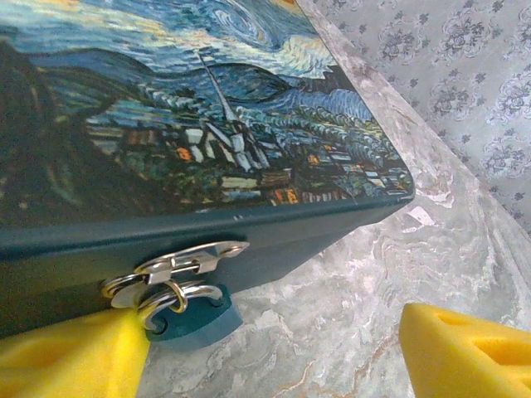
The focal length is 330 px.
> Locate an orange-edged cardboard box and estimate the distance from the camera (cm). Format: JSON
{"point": null, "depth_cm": null}
> What left/right and up/down correction puts the starry-night painted box at [207, 124] dead ahead of the jaws, in cm? No need to be exact. Format: JSON Positive means left and down.
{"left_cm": 2, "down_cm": -6}
